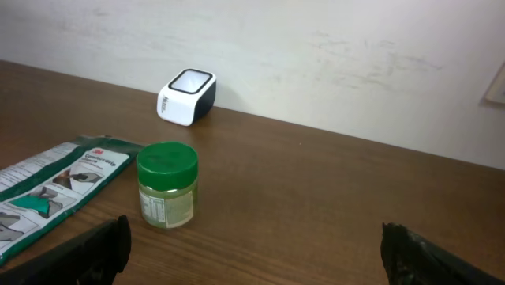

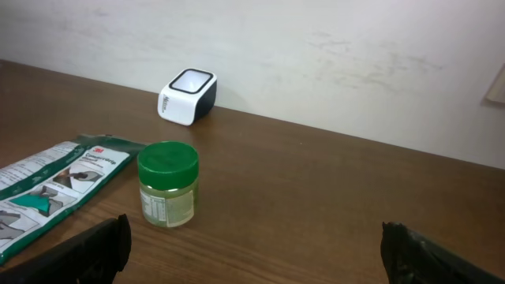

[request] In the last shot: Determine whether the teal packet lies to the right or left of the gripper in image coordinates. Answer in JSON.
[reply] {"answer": "left"}
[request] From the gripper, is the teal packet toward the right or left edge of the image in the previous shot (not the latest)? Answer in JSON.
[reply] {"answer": "left"}
